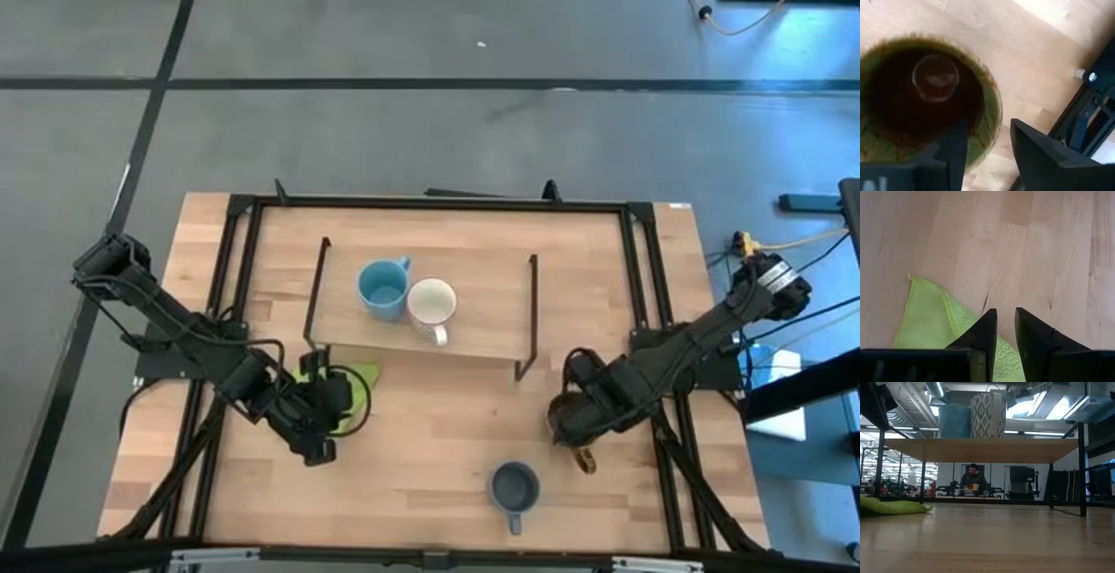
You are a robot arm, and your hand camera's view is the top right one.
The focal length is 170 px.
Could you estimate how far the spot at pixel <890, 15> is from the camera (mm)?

171 millimeters

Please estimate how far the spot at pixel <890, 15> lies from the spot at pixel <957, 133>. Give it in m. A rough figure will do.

0.16 meters

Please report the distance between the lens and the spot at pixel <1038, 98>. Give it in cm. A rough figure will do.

24 centimeters

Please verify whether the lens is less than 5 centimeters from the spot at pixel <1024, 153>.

no

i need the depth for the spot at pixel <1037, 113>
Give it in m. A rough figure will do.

0.25 meters

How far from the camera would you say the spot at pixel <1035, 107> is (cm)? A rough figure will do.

24 centimeters

